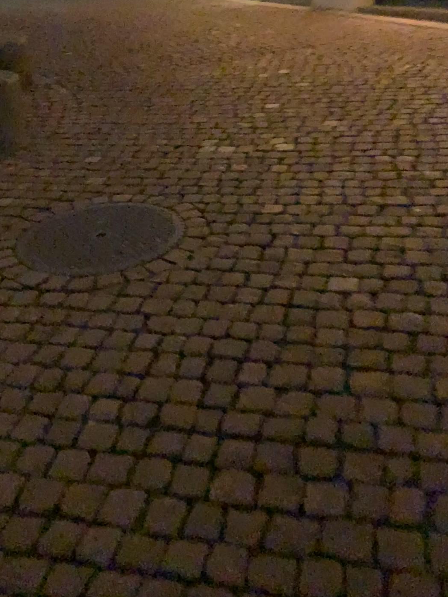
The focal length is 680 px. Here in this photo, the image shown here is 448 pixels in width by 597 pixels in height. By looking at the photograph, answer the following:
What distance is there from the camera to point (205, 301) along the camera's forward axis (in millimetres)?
2386

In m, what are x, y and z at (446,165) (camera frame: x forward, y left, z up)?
(3.31, -1.09, 0.65)

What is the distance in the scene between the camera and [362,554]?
1.45 meters

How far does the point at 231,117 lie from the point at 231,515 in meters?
3.14

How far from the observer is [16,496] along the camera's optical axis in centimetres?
166

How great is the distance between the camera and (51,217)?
3.10 m

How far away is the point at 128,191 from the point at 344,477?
2.08 meters

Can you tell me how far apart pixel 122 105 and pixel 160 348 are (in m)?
2.97

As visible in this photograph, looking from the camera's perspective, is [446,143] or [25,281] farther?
[446,143]

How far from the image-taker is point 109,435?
1.83 m

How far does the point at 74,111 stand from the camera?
4.63 meters

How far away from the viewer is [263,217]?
2.94 m

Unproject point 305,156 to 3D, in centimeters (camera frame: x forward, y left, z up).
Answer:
(356, -43, 75)

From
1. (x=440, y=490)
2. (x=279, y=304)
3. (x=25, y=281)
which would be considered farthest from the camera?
(x=25, y=281)

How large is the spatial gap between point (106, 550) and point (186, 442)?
1.22 feet

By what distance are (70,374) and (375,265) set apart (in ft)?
3.81

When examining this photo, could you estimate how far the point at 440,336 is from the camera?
82.1 inches

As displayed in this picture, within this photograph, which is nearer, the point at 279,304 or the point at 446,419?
the point at 446,419

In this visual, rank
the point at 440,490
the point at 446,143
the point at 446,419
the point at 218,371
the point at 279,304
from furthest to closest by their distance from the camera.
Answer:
the point at 446,143 → the point at 279,304 → the point at 218,371 → the point at 446,419 → the point at 440,490

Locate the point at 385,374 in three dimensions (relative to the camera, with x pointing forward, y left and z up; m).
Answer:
(1.95, -0.46, -0.22)

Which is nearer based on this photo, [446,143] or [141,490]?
[141,490]

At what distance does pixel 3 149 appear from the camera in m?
3.97

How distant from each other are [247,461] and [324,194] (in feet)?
5.59
